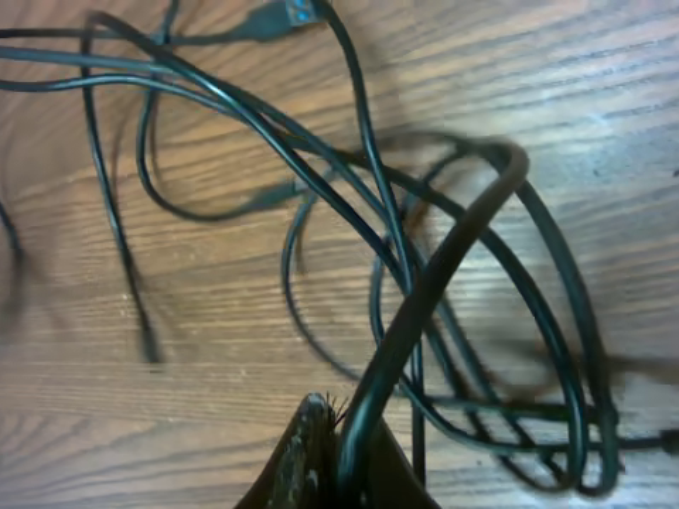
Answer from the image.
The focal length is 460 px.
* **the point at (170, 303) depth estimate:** 10.6 inches.
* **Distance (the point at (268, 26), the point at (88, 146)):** 5.9 inches.
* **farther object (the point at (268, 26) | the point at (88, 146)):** The point at (88, 146).
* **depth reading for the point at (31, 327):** 13.4 inches.
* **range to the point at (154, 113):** 10.3 inches.
